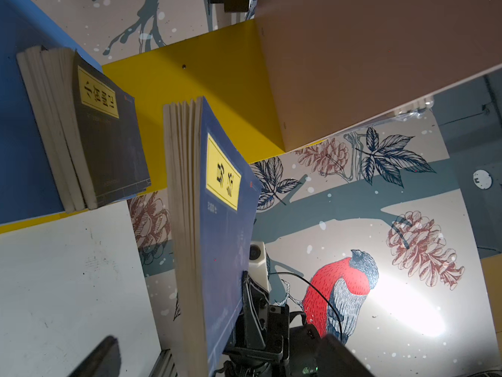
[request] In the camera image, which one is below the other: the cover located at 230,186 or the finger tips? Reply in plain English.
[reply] In the camera image, the finger tips are below the cover located at 230,186.
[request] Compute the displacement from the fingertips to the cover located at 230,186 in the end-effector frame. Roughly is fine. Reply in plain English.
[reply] Move the gripper 0 inches right, 1 inch up and 4 inches forward.
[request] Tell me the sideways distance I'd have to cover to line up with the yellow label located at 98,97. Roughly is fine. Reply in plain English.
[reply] Probably 5 inches left.
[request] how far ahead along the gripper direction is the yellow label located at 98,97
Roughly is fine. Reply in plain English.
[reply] Roughly 9 inches ahead of the tips.
